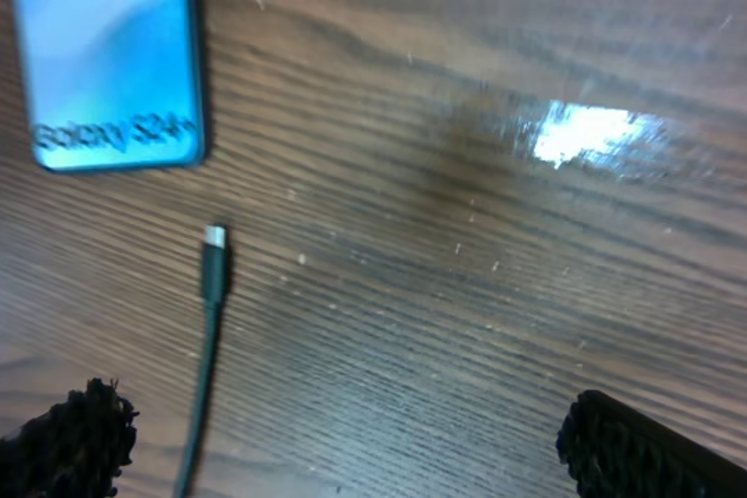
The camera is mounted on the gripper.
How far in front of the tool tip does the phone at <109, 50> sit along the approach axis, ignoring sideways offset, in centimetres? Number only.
9.9
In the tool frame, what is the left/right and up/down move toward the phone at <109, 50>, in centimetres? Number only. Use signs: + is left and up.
[8.8, 6.9]
